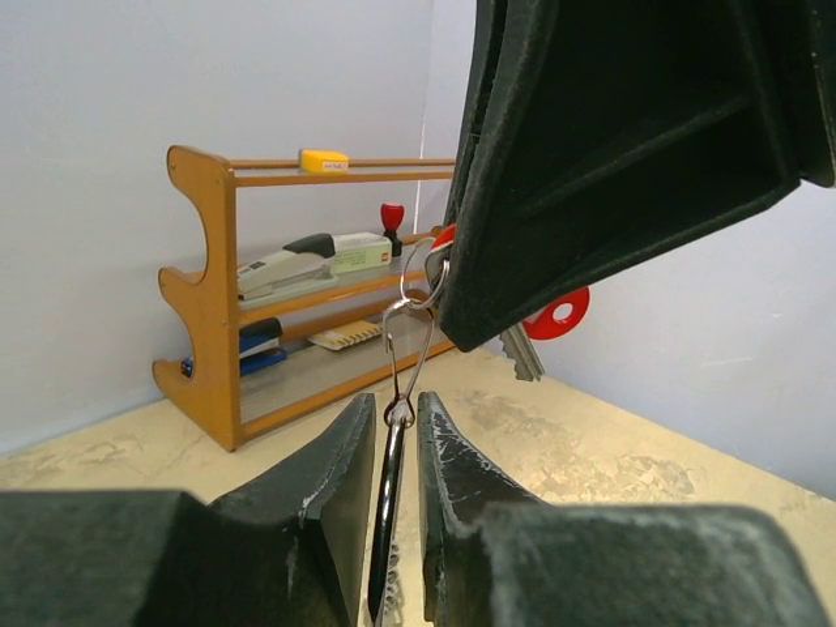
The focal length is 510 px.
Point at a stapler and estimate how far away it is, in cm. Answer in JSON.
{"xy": [297, 271], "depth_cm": 57.8}
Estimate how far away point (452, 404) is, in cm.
68.0
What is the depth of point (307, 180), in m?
0.502
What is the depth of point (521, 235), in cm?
11.0
